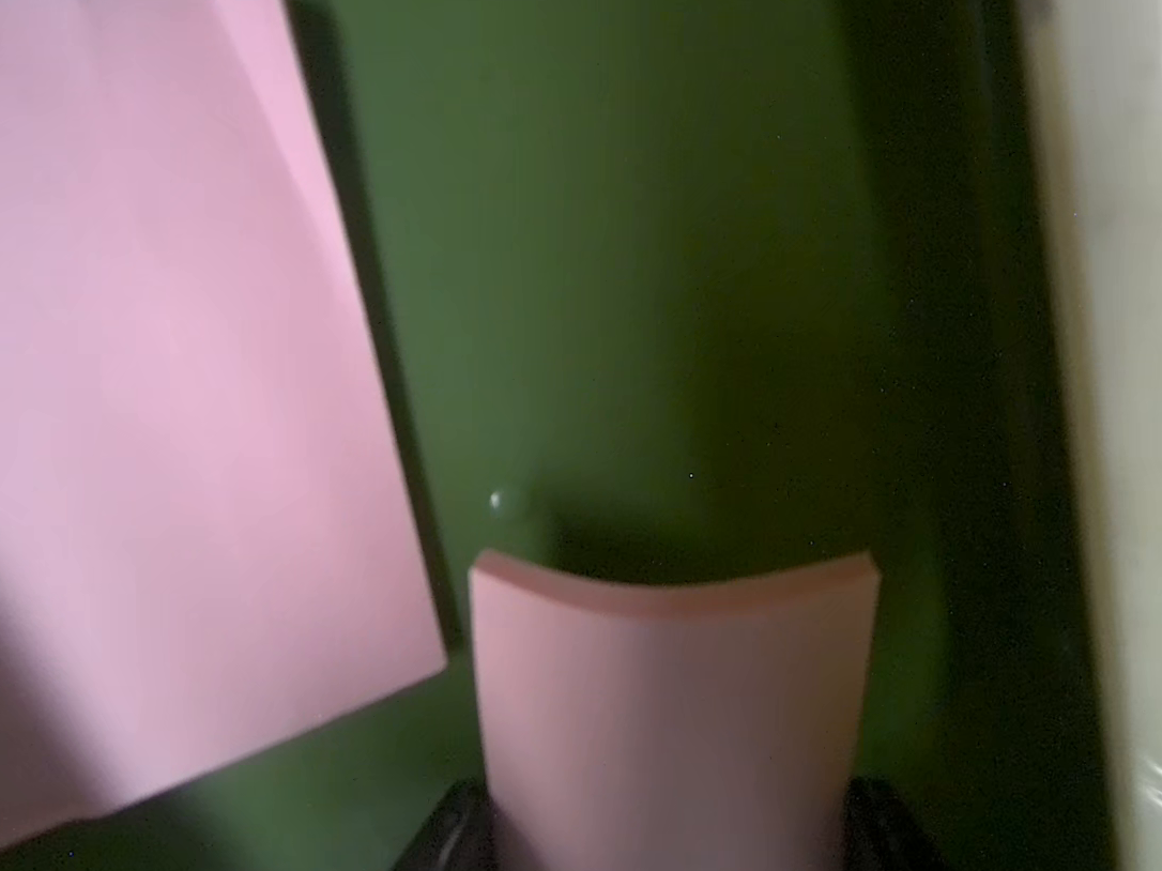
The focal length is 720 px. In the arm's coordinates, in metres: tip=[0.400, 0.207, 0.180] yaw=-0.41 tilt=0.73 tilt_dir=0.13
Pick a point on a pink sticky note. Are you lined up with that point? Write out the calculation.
Pink sticky note: pixel (25, 550)
Going straight down, the gripper lands at: (660, 821)
Offset right in the image ≈ -0.063 m
Offset up in the image ≈ 0.039 m
Image right, in the arm's axes = (cos(yaw), sin(yaw)) = (cos(-0.41), sin(-0.41)) = (0.917, -0.399)
Image up, in the arm's axes = (-sin(yaw), cos(yaw)) = (0.399, 0.917)
Move = offset right × image right + offset up × image up = -0.063 × (0.917, -0.399) + 0.039 × (0.399, 0.917) = (-0.042, 0.061) m
Goal = tip + move = (0.400, 0.207) + (-0.042, 0.061) = (0.358, 0.268) m
Length of the move = √((-0.042)² + 0.061²) = 0.074 m
Lined up (within 0.02 m)? 0.074 ≥ 0.02, so no
